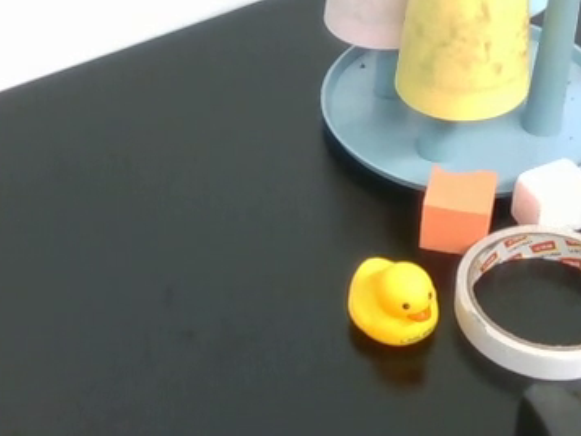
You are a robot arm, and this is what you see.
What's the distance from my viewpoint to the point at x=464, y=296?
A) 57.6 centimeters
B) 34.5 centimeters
A
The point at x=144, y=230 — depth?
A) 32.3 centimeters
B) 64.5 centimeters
B
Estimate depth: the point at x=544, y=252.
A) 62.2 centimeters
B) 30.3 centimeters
A
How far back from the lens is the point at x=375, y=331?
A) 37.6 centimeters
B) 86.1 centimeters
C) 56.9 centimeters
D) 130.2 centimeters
C
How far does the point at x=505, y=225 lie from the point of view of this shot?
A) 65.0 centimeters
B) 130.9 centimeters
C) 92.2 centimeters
A
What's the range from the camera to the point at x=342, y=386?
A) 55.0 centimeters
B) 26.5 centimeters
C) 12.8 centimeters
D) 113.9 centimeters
A
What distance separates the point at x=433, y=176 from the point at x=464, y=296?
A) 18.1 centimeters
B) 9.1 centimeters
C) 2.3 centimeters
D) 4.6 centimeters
B
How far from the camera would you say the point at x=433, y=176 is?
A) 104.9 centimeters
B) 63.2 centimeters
B
